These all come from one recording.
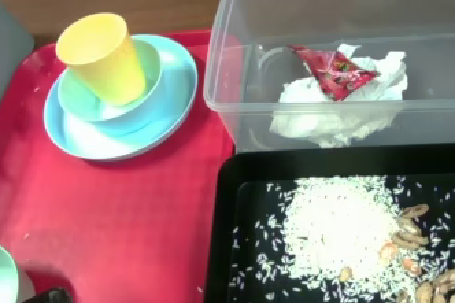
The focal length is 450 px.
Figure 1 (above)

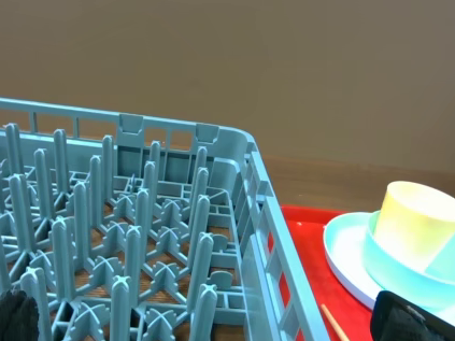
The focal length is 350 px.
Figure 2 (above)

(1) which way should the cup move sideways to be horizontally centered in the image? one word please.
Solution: Left.
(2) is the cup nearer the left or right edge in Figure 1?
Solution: Left.
